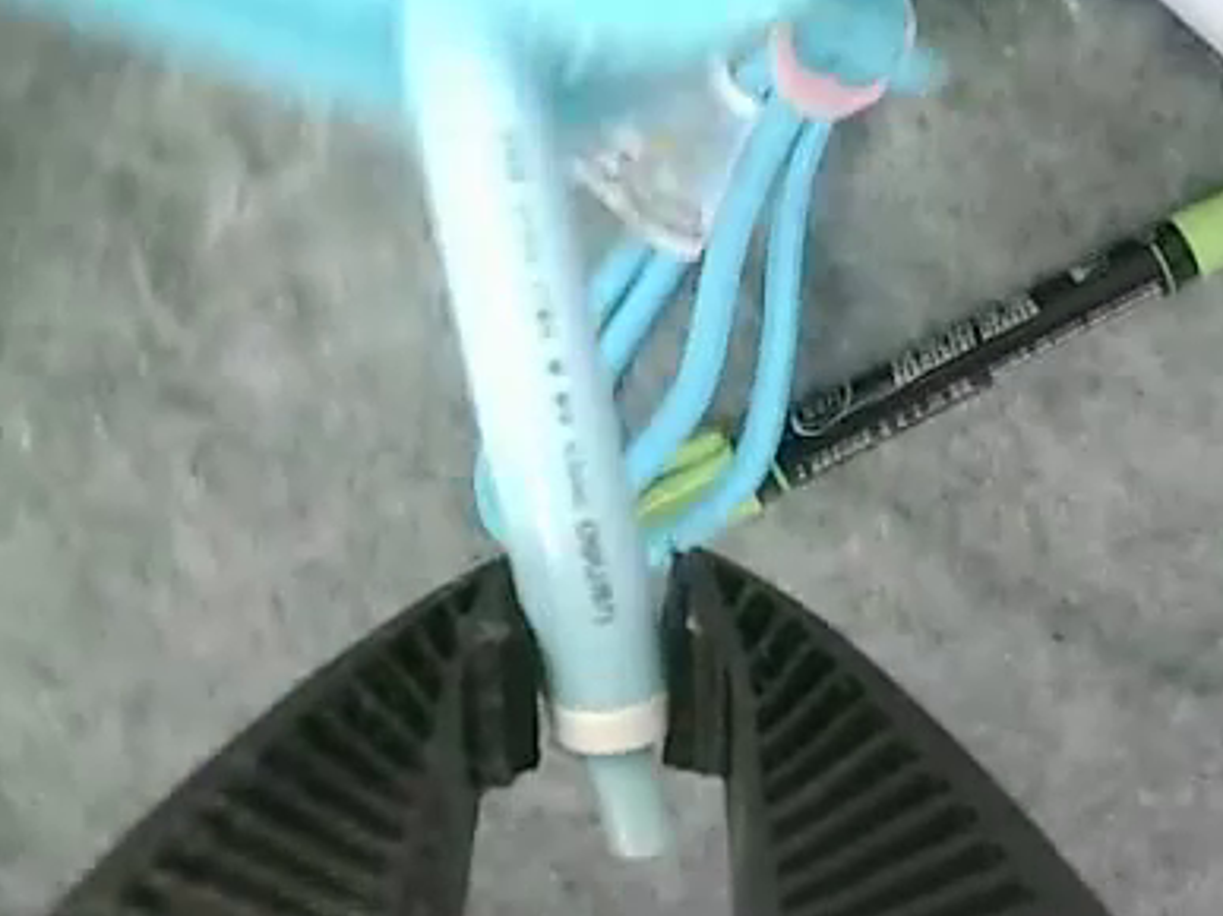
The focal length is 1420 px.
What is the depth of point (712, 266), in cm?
21.7
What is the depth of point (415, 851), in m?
0.10
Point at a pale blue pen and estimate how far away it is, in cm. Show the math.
Location: (523, 317)
Edge pixels: (478, 431), (611, 403)
Size in pixels = √((611 - 478)² + (431 - 403)²) = 136 px
Real size ≈ 1.2 cm
Depth = focal length × real size / size in pixels = 1420 × 1.2 / 136 = 12.5 cm
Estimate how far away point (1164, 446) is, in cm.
23.1
